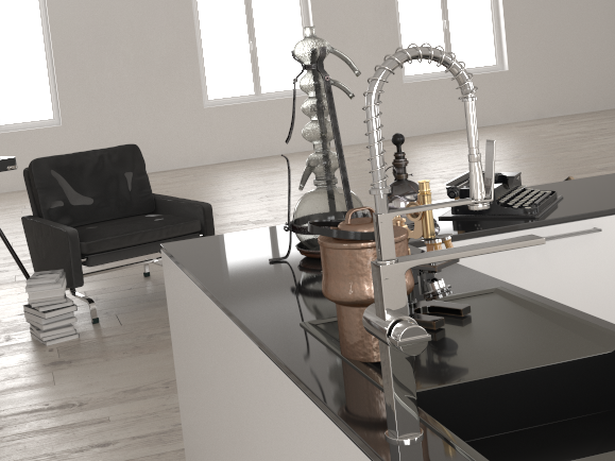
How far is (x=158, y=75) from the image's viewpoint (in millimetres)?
13128

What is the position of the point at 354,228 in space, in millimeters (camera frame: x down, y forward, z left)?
(-4, 1763, -85)

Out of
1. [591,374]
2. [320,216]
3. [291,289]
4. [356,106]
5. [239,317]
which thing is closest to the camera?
[591,374]

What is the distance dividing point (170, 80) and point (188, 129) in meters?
0.75

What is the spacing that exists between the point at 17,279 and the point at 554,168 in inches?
220

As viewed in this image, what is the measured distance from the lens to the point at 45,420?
4127 millimetres

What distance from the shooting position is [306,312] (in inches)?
85.0

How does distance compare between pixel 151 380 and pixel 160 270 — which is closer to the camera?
pixel 151 380

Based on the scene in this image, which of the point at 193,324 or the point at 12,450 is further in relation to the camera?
the point at 12,450

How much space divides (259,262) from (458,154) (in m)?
9.31

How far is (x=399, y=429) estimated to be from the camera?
4.72 feet

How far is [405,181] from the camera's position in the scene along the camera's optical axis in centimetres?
284

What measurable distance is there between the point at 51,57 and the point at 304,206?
36.0 ft

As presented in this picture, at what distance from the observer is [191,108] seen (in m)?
13.4

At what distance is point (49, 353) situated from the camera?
510 centimetres

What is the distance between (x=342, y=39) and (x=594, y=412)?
12.6 metres

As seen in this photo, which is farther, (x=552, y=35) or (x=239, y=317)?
(x=552, y=35)

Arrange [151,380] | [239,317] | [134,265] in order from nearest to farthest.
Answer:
[239,317] < [151,380] < [134,265]

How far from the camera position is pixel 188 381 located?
2975 millimetres

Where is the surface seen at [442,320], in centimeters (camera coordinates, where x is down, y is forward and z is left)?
(18, 197, -27)

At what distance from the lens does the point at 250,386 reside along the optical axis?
214 centimetres

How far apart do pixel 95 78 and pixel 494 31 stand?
632 cm

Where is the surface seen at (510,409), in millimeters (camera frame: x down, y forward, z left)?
(308, 1719, -350)
